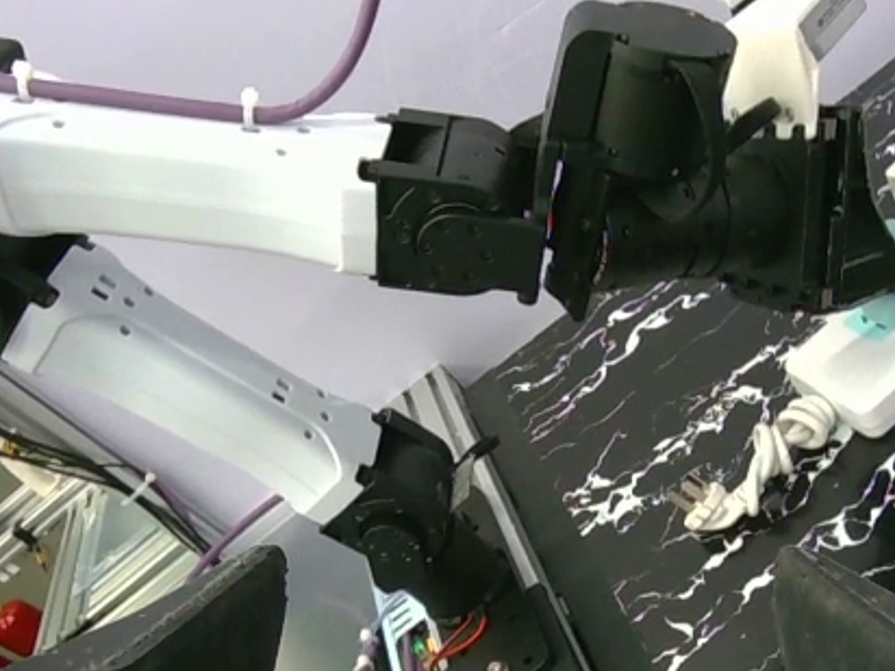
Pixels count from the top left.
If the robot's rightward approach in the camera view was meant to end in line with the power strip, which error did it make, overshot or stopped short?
Stopped short.
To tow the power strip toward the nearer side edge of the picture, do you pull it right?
Yes.
